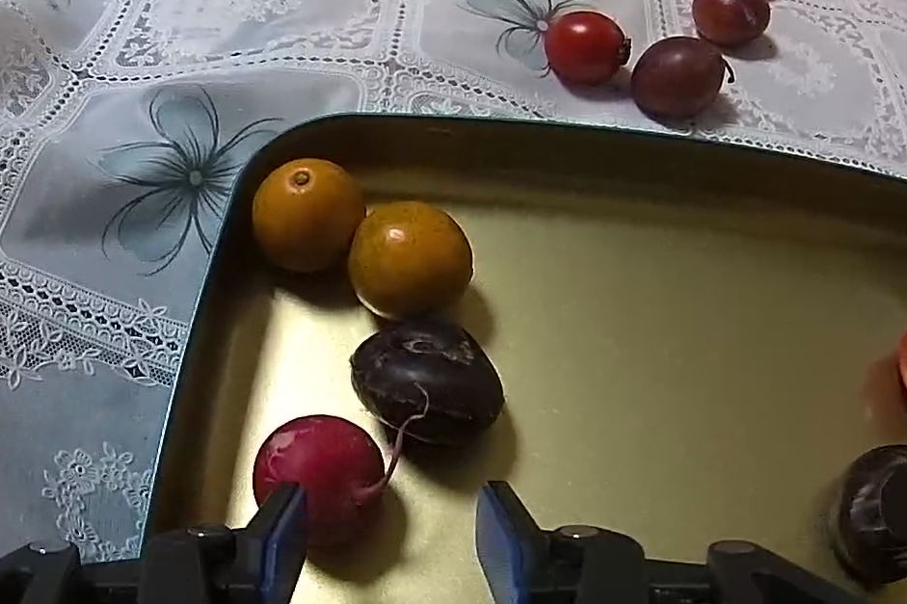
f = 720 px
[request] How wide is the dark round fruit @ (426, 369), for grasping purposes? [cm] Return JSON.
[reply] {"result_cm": 3.7}
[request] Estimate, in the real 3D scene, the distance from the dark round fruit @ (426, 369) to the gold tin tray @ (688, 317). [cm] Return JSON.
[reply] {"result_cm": 10.6}
